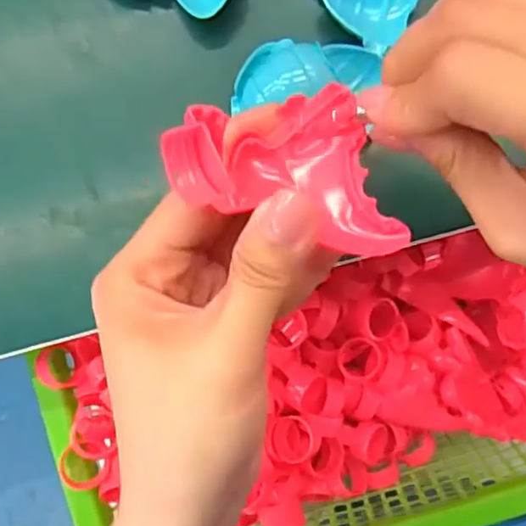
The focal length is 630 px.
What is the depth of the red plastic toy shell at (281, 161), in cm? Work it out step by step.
Endpoints: (161, 137), (410, 242)
True size ≈ 8.4 cm
Apparent size = sqrt((410 - 161)^2 + (242 - 137)^2) = 270 px
Distance = focal length * true size / apparent size = 630 * 8.4 / 270 = 19.6 cm
